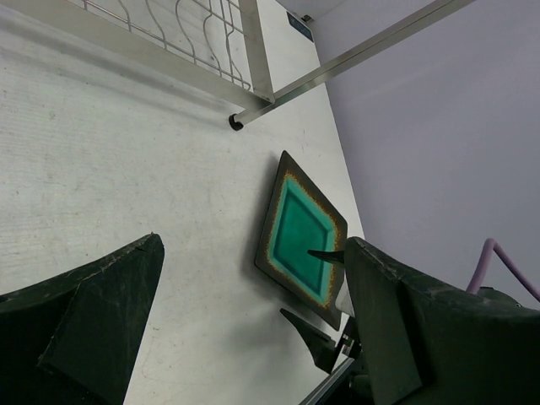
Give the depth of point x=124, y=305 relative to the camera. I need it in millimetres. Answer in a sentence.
Measured from the camera, point x=124, y=305 is 111 millimetres away.
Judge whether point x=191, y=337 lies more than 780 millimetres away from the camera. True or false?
False.
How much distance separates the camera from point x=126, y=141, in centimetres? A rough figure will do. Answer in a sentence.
From the lens, point x=126, y=141 is about 32 centimetres away.
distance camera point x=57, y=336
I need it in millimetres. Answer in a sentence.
Seen from the camera, point x=57, y=336 lies at a depth of 76 millimetres.
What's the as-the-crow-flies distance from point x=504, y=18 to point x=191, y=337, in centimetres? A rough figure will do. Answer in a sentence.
In the real scene, point x=504, y=18 and point x=191, y=337 are separated by 77 centimetres, point to point.
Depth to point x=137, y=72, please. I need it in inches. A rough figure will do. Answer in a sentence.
The depth of point x=137, y=72 is 14 inches.
